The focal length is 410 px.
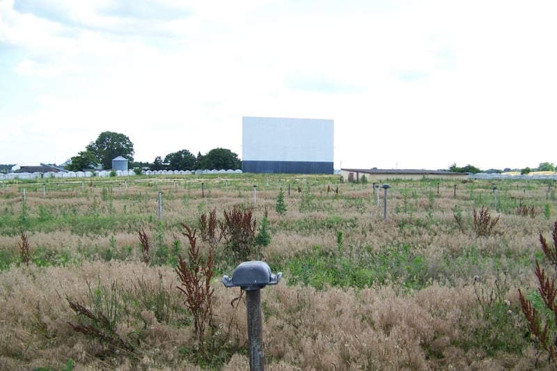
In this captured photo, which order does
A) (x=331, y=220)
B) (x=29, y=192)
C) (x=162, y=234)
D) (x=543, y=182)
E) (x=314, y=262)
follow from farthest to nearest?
(x=543, y=182)
(x=29, y=192)
(x=331, y=220)
(x=162, y=234)
(x=314, y=262)

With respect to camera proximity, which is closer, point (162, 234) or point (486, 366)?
point (486, 366)

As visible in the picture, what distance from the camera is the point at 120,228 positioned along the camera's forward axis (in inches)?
456

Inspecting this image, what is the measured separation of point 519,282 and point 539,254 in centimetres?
176

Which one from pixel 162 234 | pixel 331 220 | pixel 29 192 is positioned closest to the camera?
pixel 162 234

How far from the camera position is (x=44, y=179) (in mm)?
54969

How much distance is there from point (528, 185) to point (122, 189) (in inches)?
1251

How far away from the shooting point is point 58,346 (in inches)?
169

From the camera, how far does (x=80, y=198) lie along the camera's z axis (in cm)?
2041

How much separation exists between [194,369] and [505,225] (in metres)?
9.77

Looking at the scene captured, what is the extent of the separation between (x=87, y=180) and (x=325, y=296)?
169ft

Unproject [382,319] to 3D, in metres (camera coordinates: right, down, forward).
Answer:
(1.16, 1.49, 4.61)

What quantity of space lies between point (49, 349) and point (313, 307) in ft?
9.43

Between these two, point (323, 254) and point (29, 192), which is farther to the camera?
point (29, 192)

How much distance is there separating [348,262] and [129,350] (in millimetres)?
4236

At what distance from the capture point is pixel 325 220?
12258mm

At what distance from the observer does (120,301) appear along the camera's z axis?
5.21 m

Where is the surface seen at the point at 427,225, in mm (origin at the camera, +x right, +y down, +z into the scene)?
(4008, 1065, 11078)

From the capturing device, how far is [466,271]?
21.4 feet

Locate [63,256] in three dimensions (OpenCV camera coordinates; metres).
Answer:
(-4.32, 1.43, 8.30)

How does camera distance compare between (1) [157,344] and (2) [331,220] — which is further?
(2) [331,220]

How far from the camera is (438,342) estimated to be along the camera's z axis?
424cm

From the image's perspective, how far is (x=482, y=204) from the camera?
1694 cm
